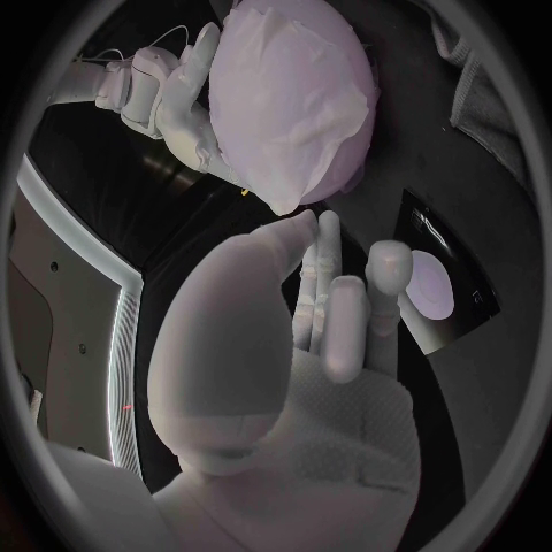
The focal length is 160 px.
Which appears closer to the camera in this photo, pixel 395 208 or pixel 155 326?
pixel 395 208

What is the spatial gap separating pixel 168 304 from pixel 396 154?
112.1cm

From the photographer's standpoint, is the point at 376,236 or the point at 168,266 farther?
the point at 168,266

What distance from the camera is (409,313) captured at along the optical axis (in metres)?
0.19

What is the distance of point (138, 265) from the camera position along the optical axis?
42.86 inches

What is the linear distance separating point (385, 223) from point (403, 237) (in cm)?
3.6

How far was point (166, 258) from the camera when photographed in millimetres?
1080

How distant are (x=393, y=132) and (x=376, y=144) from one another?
1.23 inches

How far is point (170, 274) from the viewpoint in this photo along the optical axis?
3.152ft

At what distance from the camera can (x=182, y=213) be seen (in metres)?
1.01

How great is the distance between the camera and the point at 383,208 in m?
0.18

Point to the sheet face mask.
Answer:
(299, 104)

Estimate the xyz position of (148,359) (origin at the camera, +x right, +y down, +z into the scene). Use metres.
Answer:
(-0.817, 0.420, 0.731)

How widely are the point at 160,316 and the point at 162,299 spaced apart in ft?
0.35

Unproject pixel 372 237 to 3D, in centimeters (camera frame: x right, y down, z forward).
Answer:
(16.0, -5.3, 23.6)

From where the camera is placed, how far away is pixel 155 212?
90.8cm

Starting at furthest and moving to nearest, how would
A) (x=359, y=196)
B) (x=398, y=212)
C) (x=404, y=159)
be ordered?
(x=359, y=196), (x=398, y=212), (x=404, y=159)

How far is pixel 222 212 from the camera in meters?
0.98
